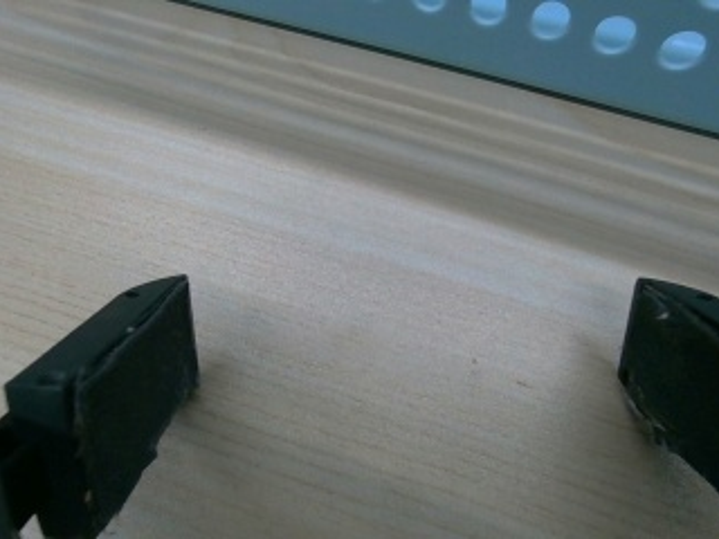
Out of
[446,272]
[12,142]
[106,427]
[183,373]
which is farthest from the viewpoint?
[12,142]

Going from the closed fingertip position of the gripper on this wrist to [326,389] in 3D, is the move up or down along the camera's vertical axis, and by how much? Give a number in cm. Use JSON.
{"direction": "down", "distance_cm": 1.8}

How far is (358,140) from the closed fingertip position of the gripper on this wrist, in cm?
4.5

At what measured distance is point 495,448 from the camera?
0.304 ft

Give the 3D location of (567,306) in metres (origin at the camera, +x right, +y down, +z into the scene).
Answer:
(0.045, 0.008, 0.106)

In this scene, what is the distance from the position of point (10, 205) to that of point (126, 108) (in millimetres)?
39

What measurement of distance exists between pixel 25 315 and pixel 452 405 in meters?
0.094

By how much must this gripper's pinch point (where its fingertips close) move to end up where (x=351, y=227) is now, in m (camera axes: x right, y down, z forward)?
(-0.012, -0.016, 0.004)

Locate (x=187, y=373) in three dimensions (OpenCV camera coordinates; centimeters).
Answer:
(-3.1, 1.9, 8.8)

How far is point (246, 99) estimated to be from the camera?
0.446 ft

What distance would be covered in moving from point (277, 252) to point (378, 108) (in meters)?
0.051

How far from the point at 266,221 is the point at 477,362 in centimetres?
5.8

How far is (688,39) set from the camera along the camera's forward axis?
10.7 cm

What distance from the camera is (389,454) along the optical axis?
9.2 centimetres

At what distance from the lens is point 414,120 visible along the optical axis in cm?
13.2

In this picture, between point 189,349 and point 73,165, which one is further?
point 73,165

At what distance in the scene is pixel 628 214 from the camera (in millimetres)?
116

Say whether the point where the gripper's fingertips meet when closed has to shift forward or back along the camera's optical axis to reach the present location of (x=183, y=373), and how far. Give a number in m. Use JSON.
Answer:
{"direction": "back", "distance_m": 0.029}

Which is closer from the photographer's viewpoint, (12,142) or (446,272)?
(446,272)

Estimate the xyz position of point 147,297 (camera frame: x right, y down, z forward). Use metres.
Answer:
(-0.033, 0.004, 0.076)

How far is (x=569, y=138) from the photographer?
0.418 ft

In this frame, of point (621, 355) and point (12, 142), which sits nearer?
point (621, 355)

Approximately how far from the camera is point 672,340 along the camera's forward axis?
0.244ft

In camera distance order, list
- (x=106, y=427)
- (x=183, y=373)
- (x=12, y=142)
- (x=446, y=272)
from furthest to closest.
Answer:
(x=12, y=142), (x=446, y=272), (x=183, y=373), (x=106, y=427)

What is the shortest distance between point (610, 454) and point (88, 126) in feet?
0.484

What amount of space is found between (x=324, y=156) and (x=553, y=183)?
0.058 meters

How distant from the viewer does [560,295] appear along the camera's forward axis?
0.351 ft
